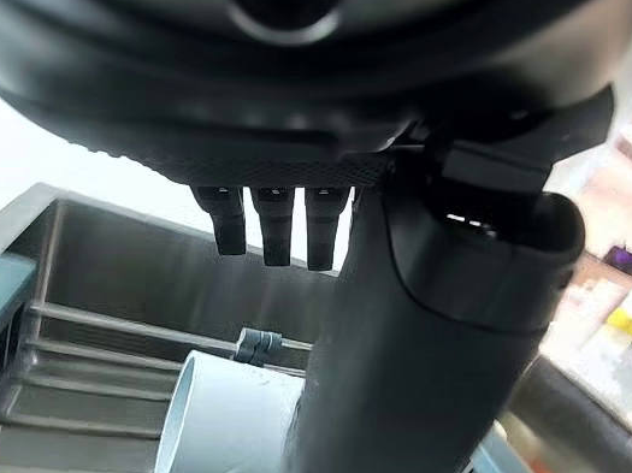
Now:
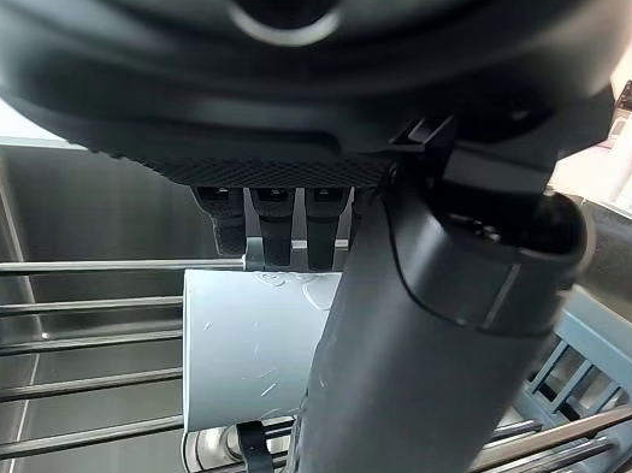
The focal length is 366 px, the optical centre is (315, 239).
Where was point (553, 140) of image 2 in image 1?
on the gripper
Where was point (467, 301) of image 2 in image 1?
on the gripper
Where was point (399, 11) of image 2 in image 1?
on the gripper
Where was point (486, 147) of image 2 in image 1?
on the gripper
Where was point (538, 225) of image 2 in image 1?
on the gripper
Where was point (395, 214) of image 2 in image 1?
on the gripper
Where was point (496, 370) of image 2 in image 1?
on the gripper
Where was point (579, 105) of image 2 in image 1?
on the gripper
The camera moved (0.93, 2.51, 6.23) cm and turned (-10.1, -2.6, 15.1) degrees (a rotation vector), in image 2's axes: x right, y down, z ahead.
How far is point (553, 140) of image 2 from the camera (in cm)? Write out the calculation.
Match in image 1: it moves with the camera, so can't triangulate
Depth ≈ 6.6 cm
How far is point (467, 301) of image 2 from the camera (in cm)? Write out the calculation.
Match in image 1: it moves with the camera, so can't triangulate
Depth ≈ 7.2 cm
